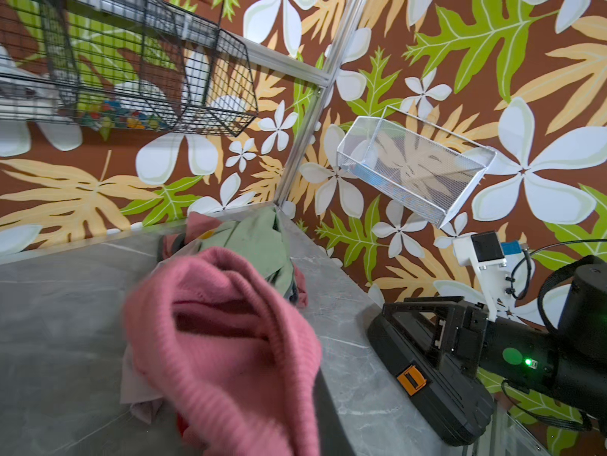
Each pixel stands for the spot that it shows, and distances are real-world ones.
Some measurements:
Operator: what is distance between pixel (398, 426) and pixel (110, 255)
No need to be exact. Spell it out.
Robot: twenty-four inches
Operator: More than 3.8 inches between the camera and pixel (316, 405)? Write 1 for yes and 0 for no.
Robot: 0
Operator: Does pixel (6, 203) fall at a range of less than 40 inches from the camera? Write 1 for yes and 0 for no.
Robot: 1
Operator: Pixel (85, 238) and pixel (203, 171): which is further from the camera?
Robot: pixel (203, 171)
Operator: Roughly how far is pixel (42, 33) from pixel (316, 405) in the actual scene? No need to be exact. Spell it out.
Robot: nineteen inches
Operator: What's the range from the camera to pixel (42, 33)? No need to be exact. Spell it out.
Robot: twelve inches
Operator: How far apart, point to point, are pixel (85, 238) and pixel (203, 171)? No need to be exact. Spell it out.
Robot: eleven inches
